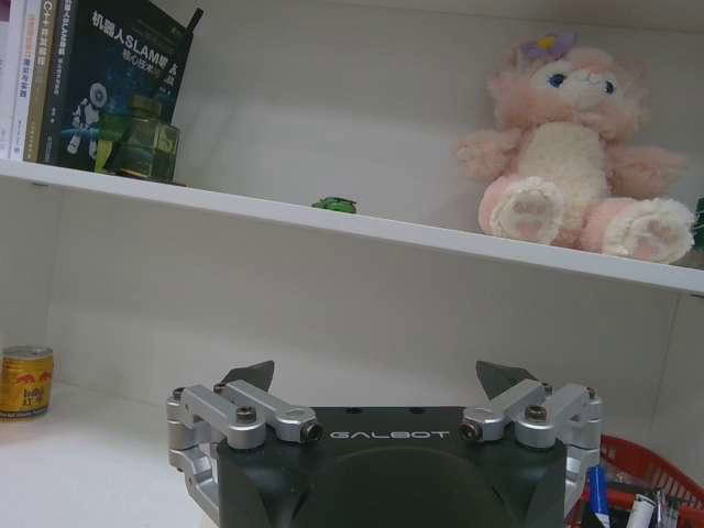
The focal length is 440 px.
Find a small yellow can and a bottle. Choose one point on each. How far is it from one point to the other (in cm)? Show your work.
Small yellow can: at (28, 365), depth: about 58.5 cm
Bottle: at (138, 145), depth: about 56.4 cm
Difference in the image plane: about 33.4 cm
Depth difference = 58.5 - 56.4 = 2.1 cm
Straight-line distance = sqrt(difference in the image plane^2 + depth difference^2) = sqrt(33.4^2 + 2.1^2) = 33.5 cm
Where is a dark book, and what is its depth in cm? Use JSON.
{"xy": [113, 46], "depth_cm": 56.3}
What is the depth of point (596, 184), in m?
0.465
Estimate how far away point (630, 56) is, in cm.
58.3
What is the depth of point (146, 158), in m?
0.560
